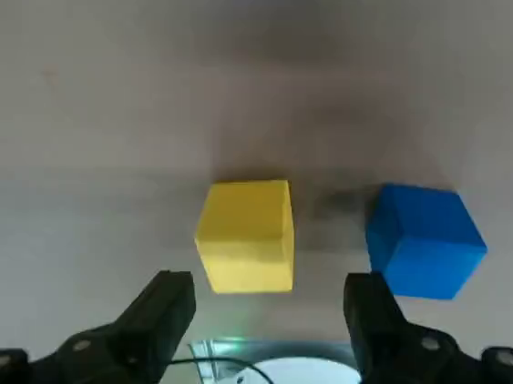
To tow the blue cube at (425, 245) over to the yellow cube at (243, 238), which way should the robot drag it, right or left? left
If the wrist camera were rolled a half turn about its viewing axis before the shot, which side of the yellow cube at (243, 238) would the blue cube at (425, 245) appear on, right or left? left
